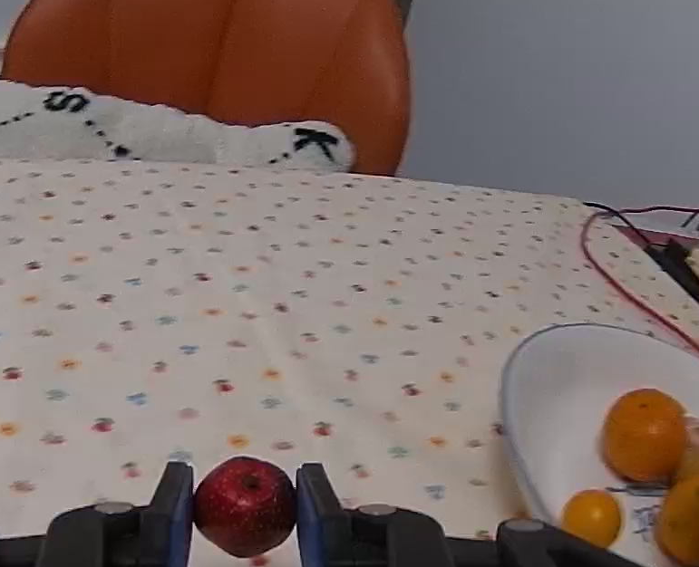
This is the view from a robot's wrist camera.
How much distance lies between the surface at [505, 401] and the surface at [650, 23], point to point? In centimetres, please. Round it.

108 centimeters

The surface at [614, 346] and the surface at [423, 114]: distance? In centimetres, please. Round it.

146 centimeters

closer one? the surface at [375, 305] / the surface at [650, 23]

The surface at [375, 305]

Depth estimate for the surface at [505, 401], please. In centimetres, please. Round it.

26 centimeters

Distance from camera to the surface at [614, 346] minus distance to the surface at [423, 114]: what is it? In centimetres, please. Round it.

-138 centimeters

